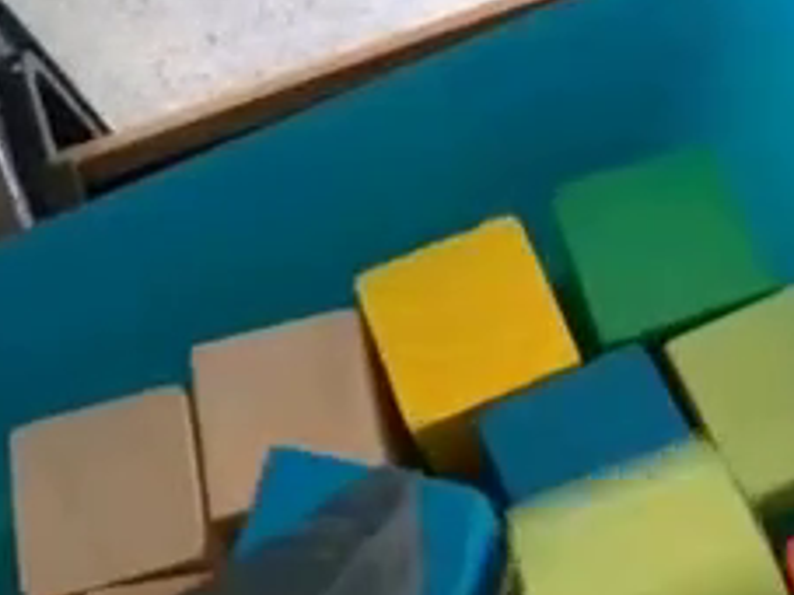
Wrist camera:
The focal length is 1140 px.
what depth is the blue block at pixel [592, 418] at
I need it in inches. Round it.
7

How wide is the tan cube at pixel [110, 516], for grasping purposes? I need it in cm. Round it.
3

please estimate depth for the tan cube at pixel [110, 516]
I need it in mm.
177

